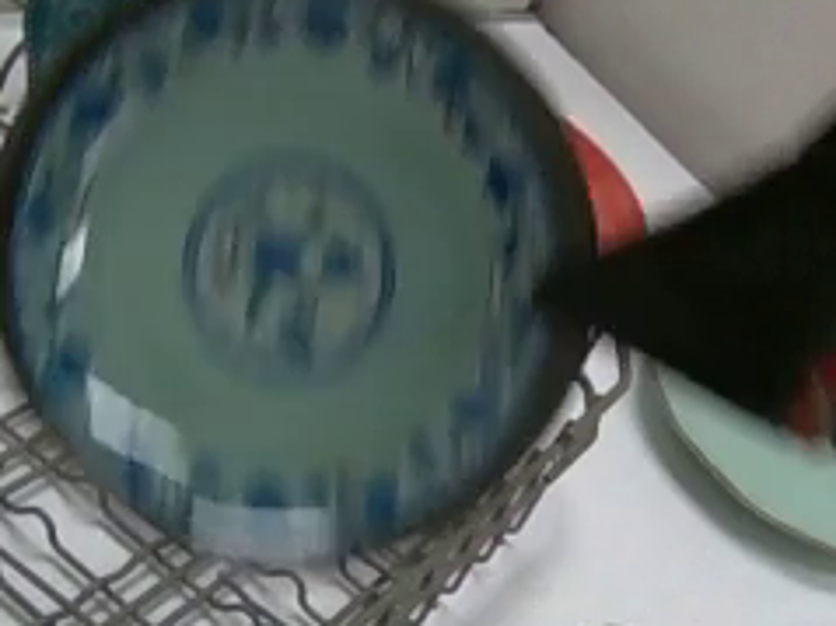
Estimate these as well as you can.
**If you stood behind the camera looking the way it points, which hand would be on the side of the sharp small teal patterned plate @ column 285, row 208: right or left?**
Left.

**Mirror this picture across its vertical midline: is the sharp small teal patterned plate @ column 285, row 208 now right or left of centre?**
Right.

